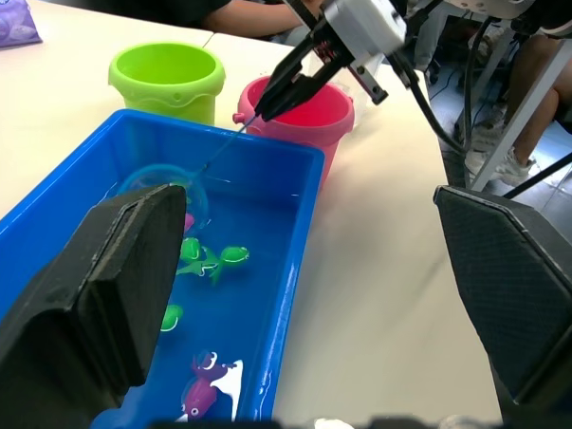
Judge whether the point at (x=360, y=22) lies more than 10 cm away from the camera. Yes
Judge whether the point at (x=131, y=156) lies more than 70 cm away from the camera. No
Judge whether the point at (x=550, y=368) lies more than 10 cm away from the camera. No
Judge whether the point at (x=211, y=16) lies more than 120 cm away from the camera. No
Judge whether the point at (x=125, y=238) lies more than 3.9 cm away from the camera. Yes
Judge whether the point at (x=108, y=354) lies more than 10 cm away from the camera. No
